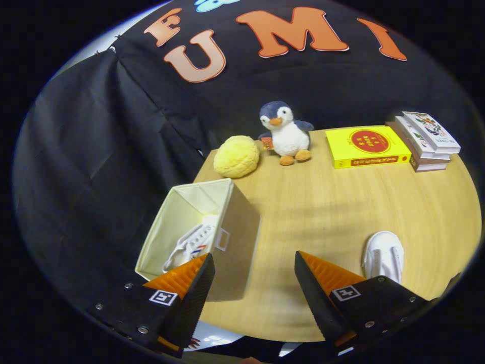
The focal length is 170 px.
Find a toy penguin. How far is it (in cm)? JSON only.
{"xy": [289, 130], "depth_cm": 45.6}
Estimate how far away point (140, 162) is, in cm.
75.9
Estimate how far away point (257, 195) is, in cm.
49.2
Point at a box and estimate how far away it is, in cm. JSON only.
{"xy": [206, 201], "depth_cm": 40.3}
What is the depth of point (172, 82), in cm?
61.9
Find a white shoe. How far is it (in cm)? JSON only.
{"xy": [383, 254], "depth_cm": 19.9}
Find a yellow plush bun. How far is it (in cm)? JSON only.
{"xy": [237, 153], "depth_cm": 50.3}
